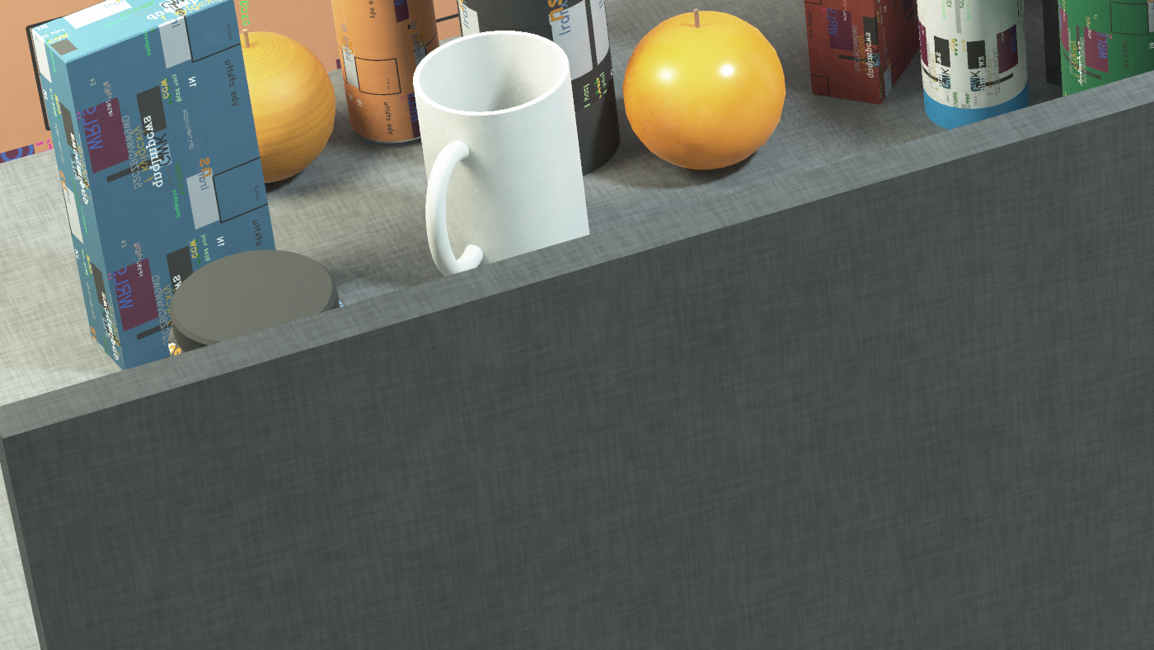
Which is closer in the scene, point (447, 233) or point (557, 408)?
point (557, 408)

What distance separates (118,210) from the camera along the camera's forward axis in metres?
2.29

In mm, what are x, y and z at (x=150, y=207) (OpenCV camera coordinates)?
(-210, -58, 2294)

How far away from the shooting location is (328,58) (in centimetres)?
297.0

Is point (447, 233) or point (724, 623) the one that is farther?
point (447, 233)

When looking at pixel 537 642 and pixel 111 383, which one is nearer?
pixel 111 383

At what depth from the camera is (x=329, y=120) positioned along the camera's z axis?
2.44 m

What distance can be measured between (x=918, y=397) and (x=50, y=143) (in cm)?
120.5

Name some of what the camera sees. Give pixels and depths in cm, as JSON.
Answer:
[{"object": "mug", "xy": [499, 148], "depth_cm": 230.2}]

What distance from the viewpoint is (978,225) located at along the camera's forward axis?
1794 millimetres

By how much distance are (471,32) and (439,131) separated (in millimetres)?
109

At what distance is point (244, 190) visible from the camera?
231.9cm

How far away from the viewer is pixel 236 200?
91.32 inches

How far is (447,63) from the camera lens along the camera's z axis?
2.35m

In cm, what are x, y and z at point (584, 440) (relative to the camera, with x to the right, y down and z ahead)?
(0.3, 4.4, 178.2)

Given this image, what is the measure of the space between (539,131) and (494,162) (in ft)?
0.09

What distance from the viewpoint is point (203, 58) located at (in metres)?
2.27

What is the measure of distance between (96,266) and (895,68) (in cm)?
45.3
